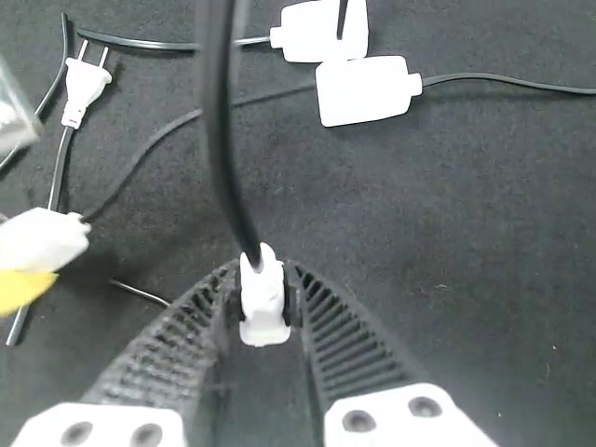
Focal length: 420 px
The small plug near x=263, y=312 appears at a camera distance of 12.0 cm.
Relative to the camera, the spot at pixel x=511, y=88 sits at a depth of 23.5 cm.
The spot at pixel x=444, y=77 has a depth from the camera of 23.9 cm.
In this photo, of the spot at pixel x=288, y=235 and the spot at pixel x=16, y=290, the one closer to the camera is the spot at pixel x=16, y=290.
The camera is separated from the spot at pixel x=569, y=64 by 23.6 cm.
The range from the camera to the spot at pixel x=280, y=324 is 12.4 cm.
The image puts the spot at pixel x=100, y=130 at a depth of 24.9 cm.
